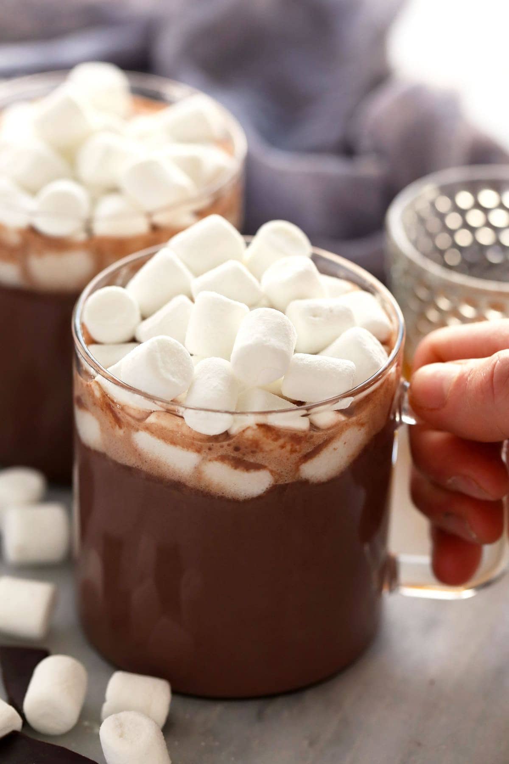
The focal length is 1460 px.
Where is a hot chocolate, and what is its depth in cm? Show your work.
Position in the image: (238, 480)
Opposite edges: (208, 694), (272, 228)
Size in the image = sqrt((272 - 208)^2 + (694 - 228)^2) = 470 px
Physical size ≈ 10.8 cm
Depth = focal length * physical size / size in the image = 1460 * 10.8 / 470 = 33.5 cm
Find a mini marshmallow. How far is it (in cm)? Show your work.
Position in the image: (56, 695)
Opposite edges: (43, 734), (68, 655)
Size in the image = sqrt((68 - 43)^2 + (734 - 655)^2) = 83 px
Physical size ≈ 1.9 cm
Depth = focal length * physical size / size in the image = 1460 * 1.9 / 83 = 33.4 cm
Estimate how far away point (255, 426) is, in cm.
31.5
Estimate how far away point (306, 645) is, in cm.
35.1
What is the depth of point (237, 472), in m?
0.32
